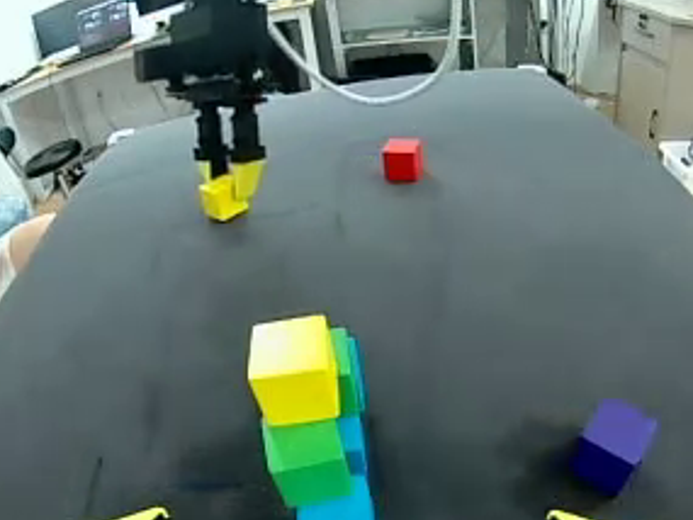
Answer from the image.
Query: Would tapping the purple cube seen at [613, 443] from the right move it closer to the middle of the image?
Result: Yes.
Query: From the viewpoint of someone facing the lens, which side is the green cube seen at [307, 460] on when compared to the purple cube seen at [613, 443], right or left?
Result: Right.
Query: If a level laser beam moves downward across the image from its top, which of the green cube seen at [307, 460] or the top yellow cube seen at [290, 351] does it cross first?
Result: The top yellow cube.
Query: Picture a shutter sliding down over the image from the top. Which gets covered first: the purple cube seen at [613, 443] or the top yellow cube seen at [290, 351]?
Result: The top yellow cube.
